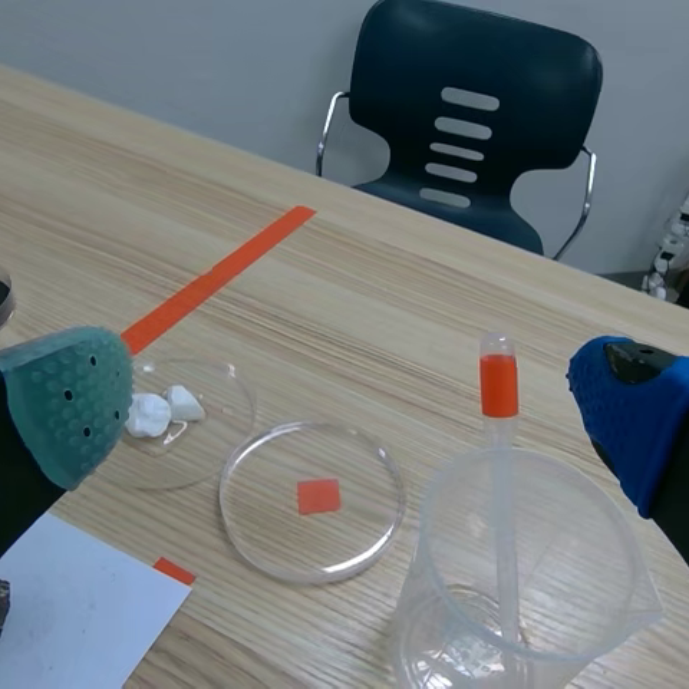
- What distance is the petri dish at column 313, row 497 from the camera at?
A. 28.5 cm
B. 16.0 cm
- A
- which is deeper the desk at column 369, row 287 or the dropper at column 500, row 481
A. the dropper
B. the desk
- B
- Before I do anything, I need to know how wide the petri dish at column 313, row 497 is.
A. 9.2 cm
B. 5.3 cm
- A
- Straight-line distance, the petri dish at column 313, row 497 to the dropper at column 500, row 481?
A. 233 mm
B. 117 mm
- B
